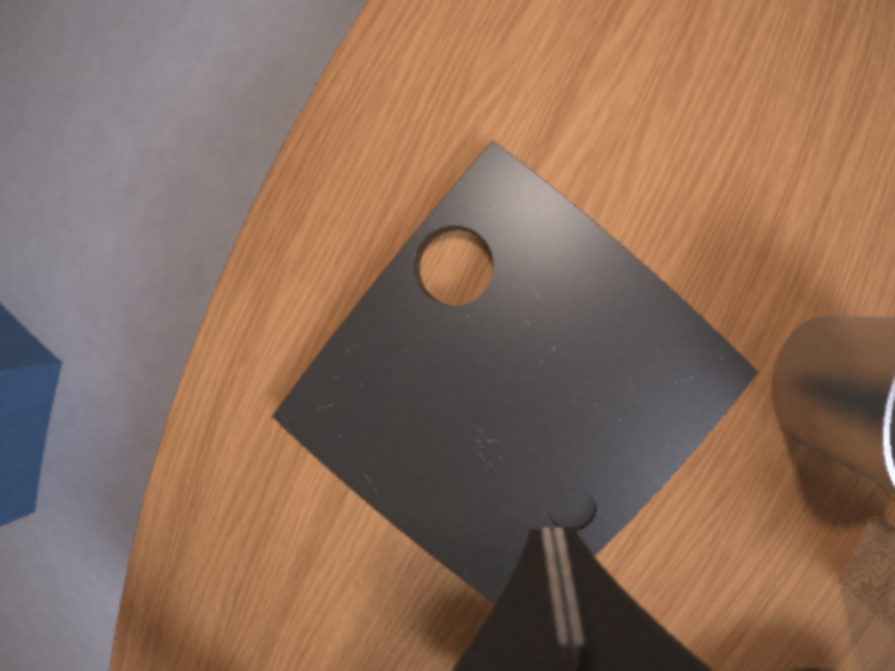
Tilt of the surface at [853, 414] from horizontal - 90 degrees
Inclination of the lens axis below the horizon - 81 degrees
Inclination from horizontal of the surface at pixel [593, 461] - 0 degrees
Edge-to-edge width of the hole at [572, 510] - 0.025 m
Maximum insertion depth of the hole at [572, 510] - 0.004 m
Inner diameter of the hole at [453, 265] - 0.040 m
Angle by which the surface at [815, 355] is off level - 90 degrees
